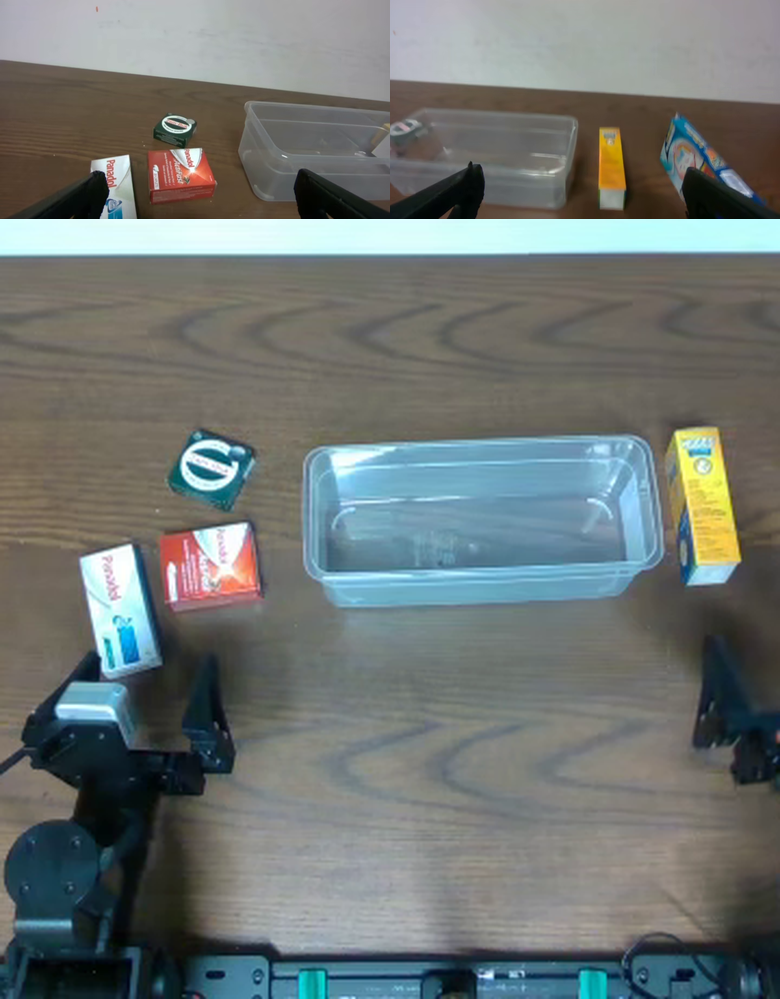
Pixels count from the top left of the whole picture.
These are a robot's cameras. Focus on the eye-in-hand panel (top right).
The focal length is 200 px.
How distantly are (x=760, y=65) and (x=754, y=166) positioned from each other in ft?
0.977

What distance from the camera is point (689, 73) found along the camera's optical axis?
570 millimetres

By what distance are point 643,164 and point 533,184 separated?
22.7 centimetres

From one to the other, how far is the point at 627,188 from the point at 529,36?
1.547ft

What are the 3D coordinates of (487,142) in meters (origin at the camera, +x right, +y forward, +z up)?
(-0.200, 0.412, -0.069)

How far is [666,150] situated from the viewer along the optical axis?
38.7 centimetres

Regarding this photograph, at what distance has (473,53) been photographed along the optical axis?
62.7 cm

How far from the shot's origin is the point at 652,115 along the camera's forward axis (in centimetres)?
54.4

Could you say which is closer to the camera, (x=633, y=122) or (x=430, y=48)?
(x=633, y=122)

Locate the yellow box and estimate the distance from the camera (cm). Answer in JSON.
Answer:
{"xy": [612, 165], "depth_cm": 33.0}

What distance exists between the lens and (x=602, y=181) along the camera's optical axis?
0.306m

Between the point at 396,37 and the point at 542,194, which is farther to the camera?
the point at 396,37

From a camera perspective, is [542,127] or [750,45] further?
[750,45]

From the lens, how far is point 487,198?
1.035ft

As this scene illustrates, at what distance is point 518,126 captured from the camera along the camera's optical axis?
381mm

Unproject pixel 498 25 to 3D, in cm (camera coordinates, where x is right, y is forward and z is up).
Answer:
(-24.6, 56.6, 24.0)

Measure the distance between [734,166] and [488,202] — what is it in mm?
465

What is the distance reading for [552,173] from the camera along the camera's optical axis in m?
0.269
